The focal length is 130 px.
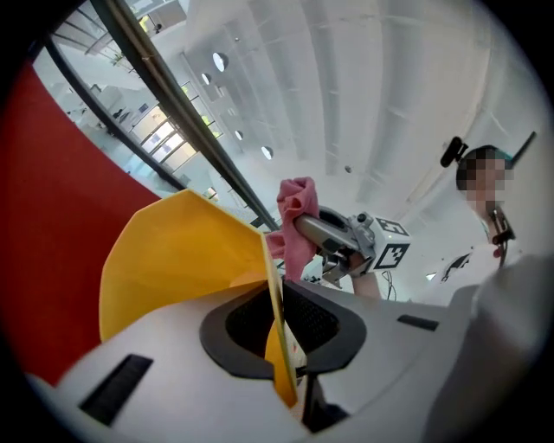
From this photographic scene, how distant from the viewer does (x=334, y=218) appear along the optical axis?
21.0 centimetres

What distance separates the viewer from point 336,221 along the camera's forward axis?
0.209 m

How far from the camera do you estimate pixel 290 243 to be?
0.179 m

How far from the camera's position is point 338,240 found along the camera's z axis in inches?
6.52

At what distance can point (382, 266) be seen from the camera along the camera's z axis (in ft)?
0.526

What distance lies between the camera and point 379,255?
151mm

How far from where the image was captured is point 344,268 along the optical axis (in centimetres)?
18.7

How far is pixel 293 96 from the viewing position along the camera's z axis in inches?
97.19
